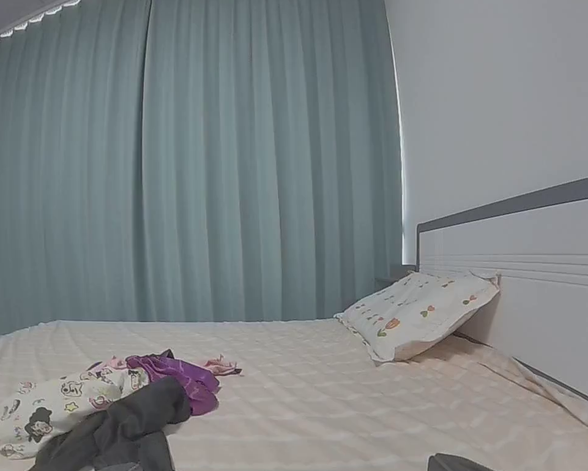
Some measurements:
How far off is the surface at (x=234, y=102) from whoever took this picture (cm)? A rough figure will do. 191 cm
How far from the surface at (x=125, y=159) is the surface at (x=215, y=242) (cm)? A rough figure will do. 81 cm
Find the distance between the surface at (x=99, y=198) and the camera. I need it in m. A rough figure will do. 1.87 m
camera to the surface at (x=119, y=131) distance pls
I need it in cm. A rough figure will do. 190 cm
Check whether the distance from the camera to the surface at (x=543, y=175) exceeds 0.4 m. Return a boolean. true
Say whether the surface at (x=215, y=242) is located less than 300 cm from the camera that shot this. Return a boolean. true
